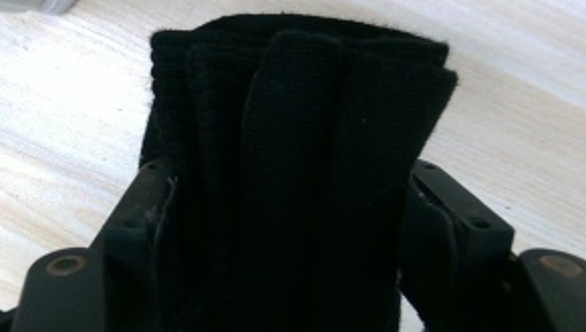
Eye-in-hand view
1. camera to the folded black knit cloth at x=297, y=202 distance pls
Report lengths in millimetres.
89 mm
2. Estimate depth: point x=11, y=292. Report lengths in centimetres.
20 cm
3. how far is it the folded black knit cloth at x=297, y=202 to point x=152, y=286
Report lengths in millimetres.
33 mm
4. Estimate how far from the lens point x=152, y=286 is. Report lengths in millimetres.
71 mm
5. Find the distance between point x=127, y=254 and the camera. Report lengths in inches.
3 in
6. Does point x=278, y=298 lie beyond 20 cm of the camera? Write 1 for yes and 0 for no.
0
